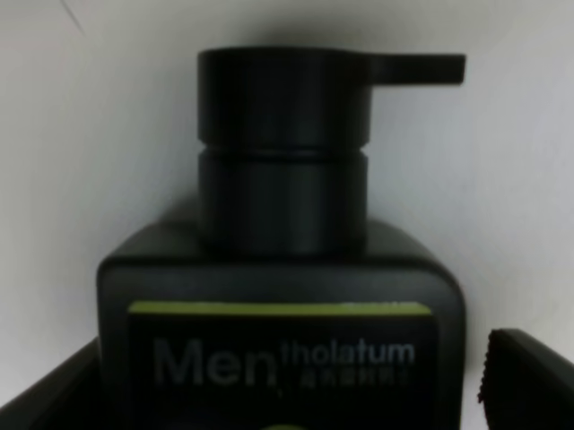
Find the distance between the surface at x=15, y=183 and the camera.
12.1 cm
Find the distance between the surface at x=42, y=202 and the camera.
12.2 cm
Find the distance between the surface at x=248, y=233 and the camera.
9.1 cm
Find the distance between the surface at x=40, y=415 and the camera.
8.6 cm
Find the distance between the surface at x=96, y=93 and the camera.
11.8 cm
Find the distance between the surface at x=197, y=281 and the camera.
8.8 cm
